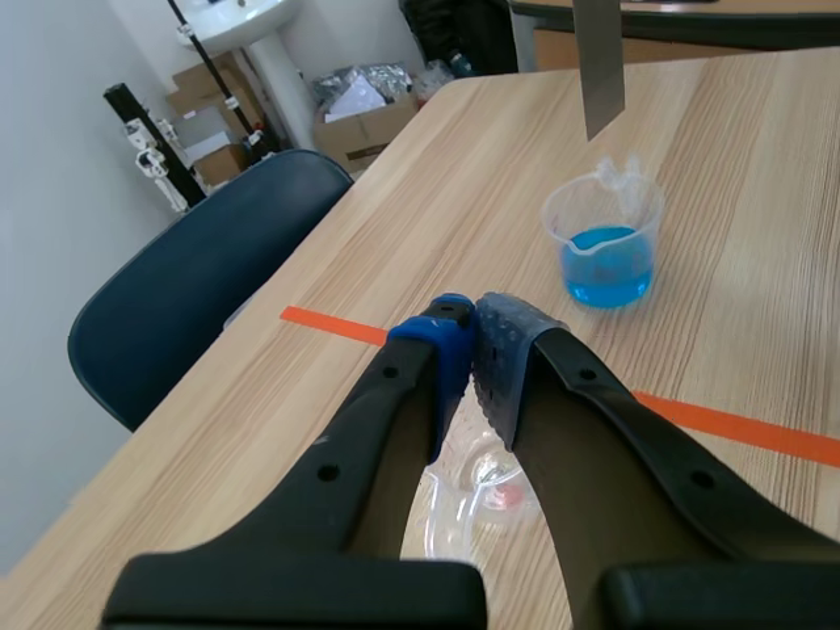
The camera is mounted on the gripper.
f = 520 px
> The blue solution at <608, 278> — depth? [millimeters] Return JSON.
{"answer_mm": 410}
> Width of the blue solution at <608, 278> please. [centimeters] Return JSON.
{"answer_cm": 7.2}
